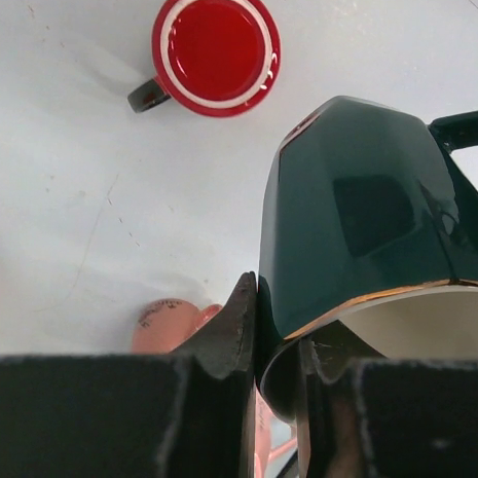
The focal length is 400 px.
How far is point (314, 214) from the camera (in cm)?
10.7
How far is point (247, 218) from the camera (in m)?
0.38
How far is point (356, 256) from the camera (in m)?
0.09
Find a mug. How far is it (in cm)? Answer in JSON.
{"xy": [215, 35], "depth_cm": 24.8}
